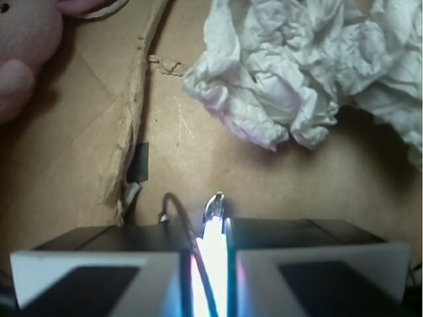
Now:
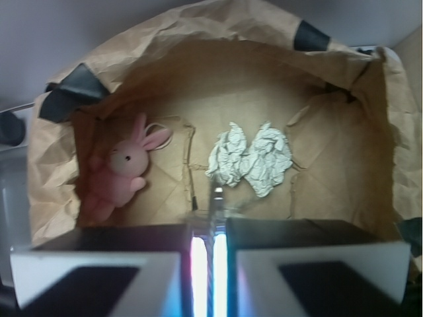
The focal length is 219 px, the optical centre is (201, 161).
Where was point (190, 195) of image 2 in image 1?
[129, 131]
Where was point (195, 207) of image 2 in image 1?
[138, 173]
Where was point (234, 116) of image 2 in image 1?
out of view
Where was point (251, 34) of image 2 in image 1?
out of view
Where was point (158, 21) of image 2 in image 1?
out of view
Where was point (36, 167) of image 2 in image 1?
out of view
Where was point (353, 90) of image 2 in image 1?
out of view
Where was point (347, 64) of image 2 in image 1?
out of view
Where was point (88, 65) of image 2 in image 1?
out of view
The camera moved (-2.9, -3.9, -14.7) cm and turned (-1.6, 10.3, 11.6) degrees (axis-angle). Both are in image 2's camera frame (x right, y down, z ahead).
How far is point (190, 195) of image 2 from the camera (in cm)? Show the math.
In image 1: (129, 131)
Lens distortion: small
Without the rotation = (129, 131) rotated by (1.6, -10.3, -11.6) degrees = (76, 143)
Disparity in x = 76 - 190 = -114 px
Pixels from centre = 76 - 201 = -125 px
Depth = (focal length × move right - pixels from centre × move ahead) / disparity = (219 × (-2.9) - (-125) × (-14.7)) / (-114) = (-635.1 - 1837.5) / (-114) = -2472.6 / (-114) = 21.7 cm
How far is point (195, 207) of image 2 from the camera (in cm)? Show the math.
In image 1: (138, 173)
Lens distortion: small
Without the rotation = (138, 173) rotated by (1.6, -10.3, -11.6) degrees = (96, 185)
Disparity in x = 96 - 195 = -99 px
Pixels from centre = 96 - 201 = -105 px
Depth = (focal length × move right - pixels from centre × move ahead) / disparity = (219 × (-2.9) - (-105) × (-14.7)) / (-99) = (-635.1 - 1543.5) / (-99) = -2178.6 / (-99) = 22.0 cm
